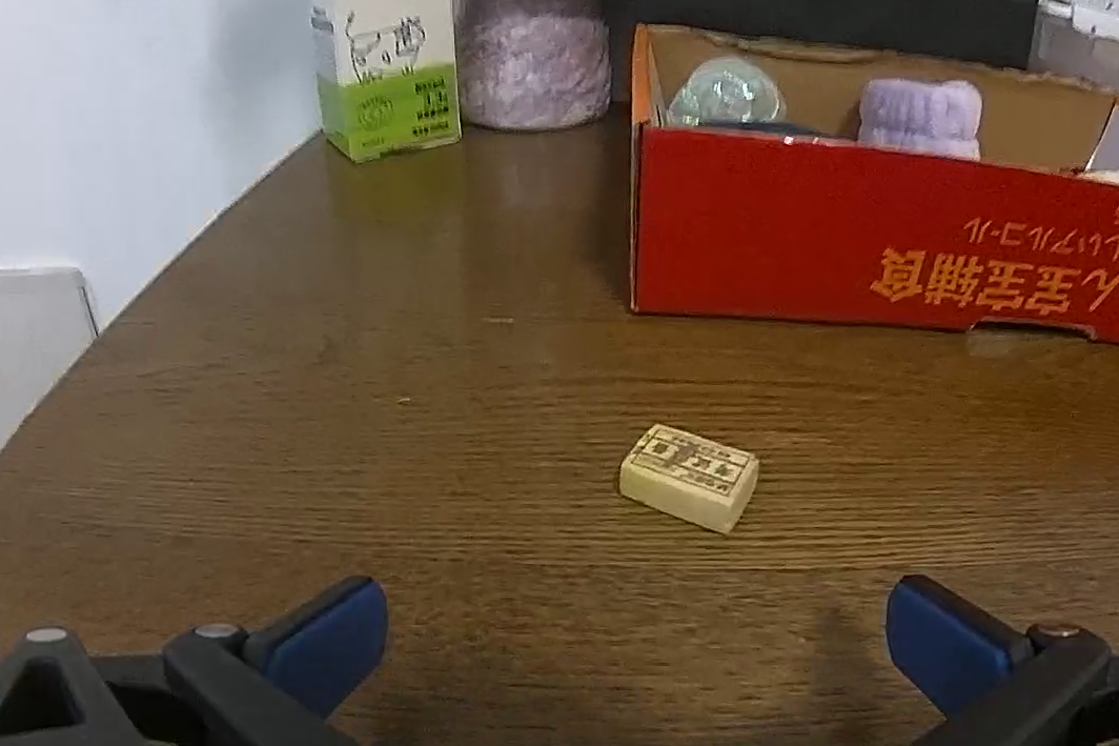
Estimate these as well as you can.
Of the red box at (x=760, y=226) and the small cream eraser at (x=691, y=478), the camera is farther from the red box.
